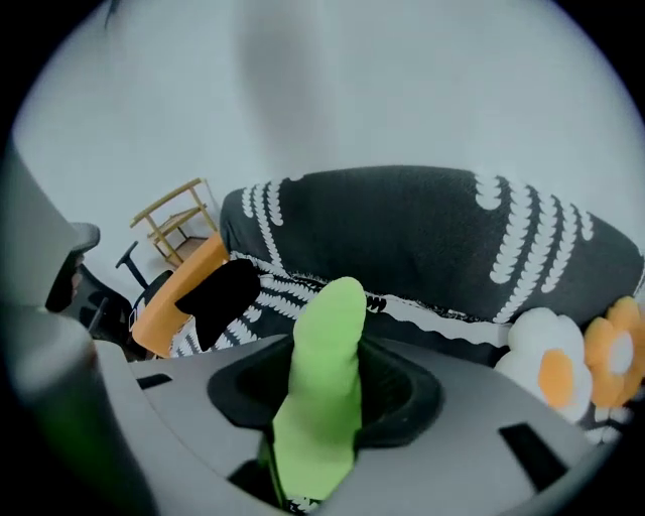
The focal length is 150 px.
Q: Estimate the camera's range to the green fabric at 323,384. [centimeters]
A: 8.1 centimeters
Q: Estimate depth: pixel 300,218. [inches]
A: 14.4 inches
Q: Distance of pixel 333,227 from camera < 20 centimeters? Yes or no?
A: No
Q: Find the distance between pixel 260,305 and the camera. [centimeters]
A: 43.6 centimeters
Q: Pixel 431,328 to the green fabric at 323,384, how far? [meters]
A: 0.330 meters
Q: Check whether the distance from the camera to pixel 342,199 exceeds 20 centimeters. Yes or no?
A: Yes
